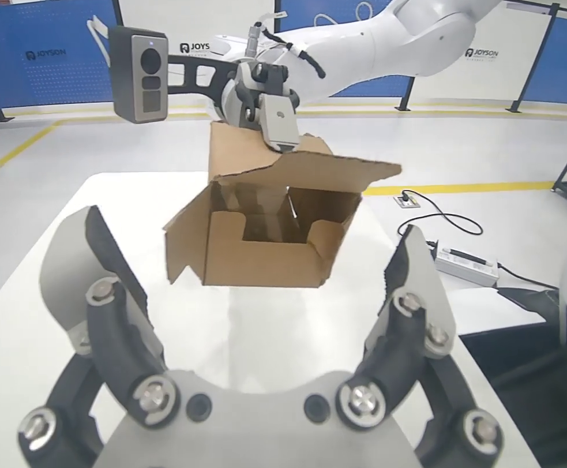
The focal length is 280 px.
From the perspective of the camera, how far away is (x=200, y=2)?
2.202 m

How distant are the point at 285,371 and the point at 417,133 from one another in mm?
2803

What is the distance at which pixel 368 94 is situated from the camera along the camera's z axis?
3024mm

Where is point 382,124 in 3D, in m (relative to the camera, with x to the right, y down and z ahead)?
(0.985, -1.084, 2.721)

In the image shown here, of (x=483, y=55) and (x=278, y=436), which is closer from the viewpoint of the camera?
(x=278, y=436)

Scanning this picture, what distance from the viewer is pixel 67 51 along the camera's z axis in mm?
2273

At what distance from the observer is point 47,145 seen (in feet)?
6.871

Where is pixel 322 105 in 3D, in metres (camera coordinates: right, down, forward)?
(0.445, -1.458, 3.081)

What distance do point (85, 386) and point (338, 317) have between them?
32.8cm

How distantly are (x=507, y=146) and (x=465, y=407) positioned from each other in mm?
3124

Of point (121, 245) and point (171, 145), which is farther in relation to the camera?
point (171, 145)

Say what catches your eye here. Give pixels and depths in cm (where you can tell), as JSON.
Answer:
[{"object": "carton", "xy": [267, 232]}, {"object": "power strip", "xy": [466, 264], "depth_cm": 123.5}]

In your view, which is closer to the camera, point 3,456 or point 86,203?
point 3,456

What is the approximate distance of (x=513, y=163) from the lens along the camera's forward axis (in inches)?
85.09

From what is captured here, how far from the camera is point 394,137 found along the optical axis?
2.457 m

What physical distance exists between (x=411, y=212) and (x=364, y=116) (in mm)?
1673

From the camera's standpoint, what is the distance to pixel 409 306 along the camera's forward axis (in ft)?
0.283

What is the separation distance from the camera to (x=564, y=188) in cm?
184.6
